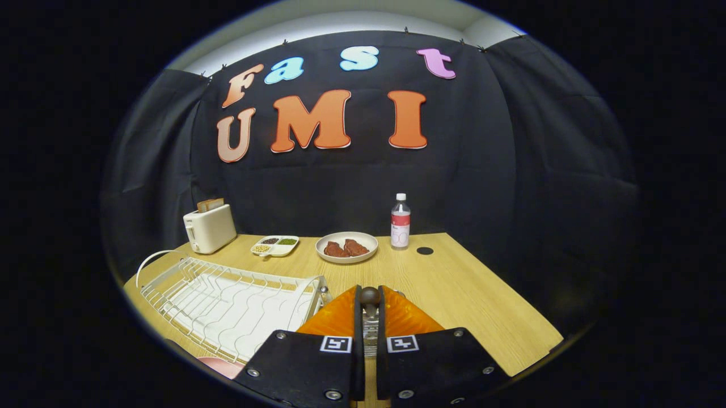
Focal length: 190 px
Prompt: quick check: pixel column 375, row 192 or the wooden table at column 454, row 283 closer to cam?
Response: It's the wooden table at column 454, row 283.

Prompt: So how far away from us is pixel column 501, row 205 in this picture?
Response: The camera is 688 mm from pixel column 501, row 205.

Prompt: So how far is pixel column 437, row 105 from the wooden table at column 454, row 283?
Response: roughly 744 mm

